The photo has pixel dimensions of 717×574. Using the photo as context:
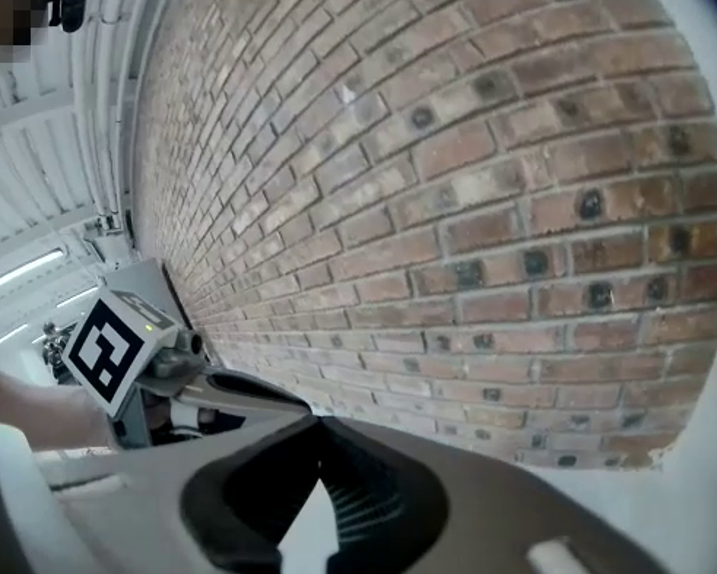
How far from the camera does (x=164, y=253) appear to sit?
4.601 feet

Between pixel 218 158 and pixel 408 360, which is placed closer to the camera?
pixel 408 360

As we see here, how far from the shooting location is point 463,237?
12.84 inches

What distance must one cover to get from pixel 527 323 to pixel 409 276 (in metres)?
0.21

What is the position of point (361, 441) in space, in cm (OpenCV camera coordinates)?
(0.3, 6.0, 7.5)

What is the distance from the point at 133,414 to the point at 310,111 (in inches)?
20.41

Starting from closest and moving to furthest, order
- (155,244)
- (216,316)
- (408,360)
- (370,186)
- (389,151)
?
(389,151) < (370,186) < (408,360) < (216,316) < (155,244)

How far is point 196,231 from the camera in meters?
0.85

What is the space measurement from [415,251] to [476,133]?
0.20 m

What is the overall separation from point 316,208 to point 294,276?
0.20 m

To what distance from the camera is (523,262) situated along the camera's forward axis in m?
0.29

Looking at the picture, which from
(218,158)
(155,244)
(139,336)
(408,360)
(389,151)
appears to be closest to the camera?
(139,336)

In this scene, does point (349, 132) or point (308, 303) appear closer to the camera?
point (349, 132)

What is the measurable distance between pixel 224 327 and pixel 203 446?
50.09 inches

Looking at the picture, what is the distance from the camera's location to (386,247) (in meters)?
0.40

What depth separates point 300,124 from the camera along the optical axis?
1.292 ft

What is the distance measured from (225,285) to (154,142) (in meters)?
1.06

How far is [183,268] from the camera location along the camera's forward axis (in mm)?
1184

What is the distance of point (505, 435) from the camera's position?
377 millimetres

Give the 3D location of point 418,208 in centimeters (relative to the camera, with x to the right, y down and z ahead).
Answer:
(9.7, -12.6, 34.8)

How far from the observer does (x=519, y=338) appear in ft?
1.06

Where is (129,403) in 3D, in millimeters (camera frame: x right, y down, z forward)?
(-139, 70, 79)
